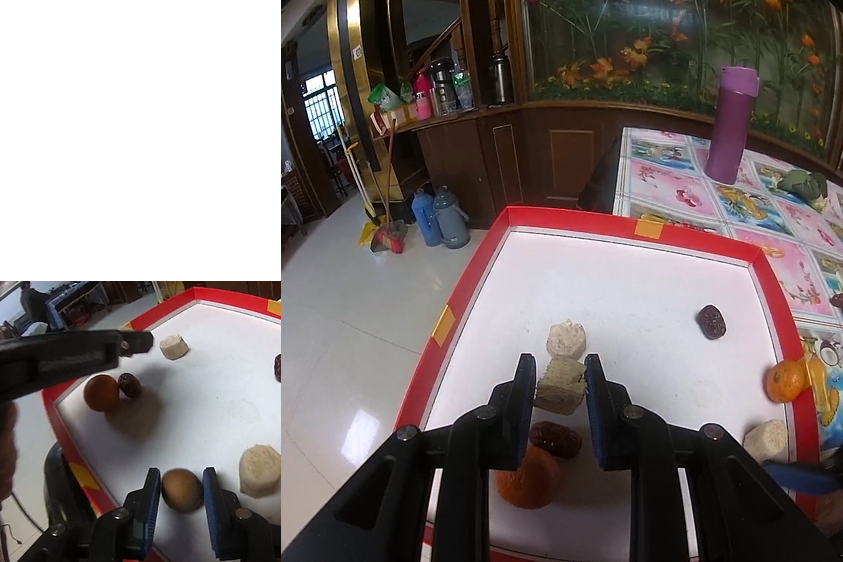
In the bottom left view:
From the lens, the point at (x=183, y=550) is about 103 mm away.
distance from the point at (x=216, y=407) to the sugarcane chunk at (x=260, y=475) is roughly 74 mm
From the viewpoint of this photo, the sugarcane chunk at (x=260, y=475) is 87 mm away.
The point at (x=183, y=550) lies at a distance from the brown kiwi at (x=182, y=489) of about 39 mm.
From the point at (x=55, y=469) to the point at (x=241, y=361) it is 201 mm.
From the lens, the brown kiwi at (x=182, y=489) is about 105 mm away.
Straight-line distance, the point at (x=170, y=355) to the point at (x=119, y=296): 3805 mm.
